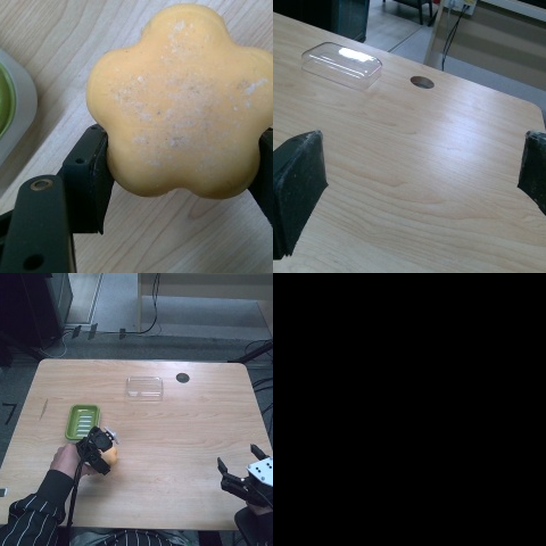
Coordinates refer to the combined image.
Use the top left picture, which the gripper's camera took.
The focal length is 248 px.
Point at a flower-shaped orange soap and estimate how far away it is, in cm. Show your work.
Location: (188, 99)
Edges: (107, 53), (258, 167)
Apparent span = √((258 − 107)² + (167 − 53)²) = 189 px
Real span ≈ 6.1 cm
Distance = focal length × real span ÷ apparent span = 248 × 6.1 ÷ 189 = 8.0 cm
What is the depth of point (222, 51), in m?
0.071
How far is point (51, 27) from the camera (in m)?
0.136
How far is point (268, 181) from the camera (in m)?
0.080
